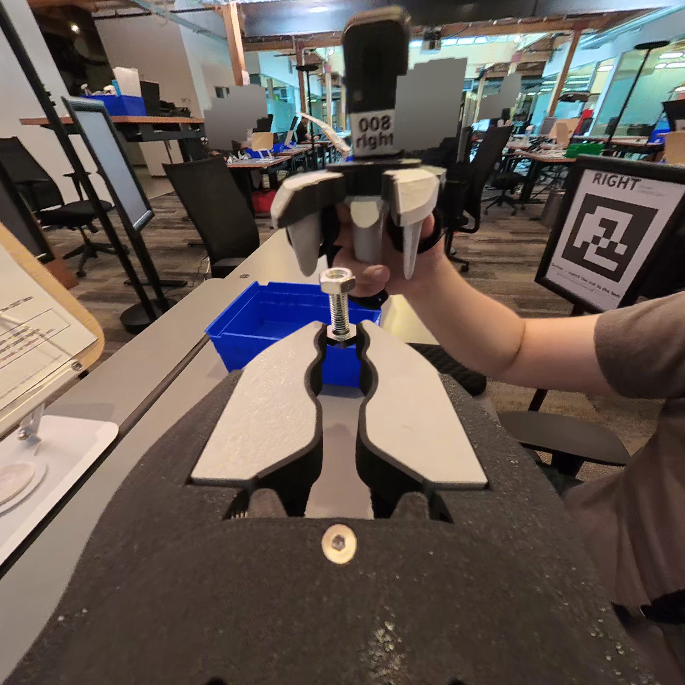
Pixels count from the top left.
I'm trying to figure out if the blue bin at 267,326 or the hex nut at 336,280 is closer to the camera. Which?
The hex nut.
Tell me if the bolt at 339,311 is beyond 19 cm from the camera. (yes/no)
No.
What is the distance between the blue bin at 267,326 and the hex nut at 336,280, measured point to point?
60.5 cm.
